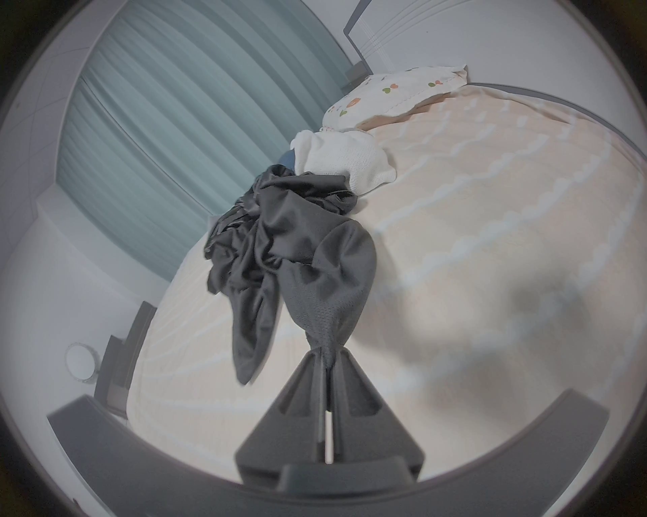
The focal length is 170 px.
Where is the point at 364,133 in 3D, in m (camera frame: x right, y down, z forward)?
(0.072, -0.214, 0.253)

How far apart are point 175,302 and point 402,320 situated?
94.9 cm

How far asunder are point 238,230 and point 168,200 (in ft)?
5.964

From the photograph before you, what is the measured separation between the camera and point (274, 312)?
0.212 meters

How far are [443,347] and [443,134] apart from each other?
1.096 feet

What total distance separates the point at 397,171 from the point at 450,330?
237 mm

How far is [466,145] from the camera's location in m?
0.182

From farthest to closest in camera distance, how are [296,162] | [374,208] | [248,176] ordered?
[248,176] > [296,162] > [374,208]

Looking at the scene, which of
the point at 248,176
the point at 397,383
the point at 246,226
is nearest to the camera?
the point at 397,383

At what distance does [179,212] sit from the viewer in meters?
1.449

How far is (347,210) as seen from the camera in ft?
0.787

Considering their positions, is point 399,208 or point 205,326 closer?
point 399,208

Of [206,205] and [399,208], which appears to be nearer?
[399,208]

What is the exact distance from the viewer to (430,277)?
0.131 m

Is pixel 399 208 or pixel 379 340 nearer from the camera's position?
pixel 379 340

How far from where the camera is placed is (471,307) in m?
0.099

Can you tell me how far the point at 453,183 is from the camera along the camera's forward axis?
0.166 m

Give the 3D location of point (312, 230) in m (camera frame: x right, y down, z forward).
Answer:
(-0.010, -0.029, 0.178)

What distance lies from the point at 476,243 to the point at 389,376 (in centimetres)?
12.9

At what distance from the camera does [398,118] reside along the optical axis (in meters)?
0.345

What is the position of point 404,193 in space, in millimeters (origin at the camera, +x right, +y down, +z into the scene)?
(107, -86, 207)

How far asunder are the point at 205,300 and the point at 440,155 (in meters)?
0.589

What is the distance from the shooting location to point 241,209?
330 mm
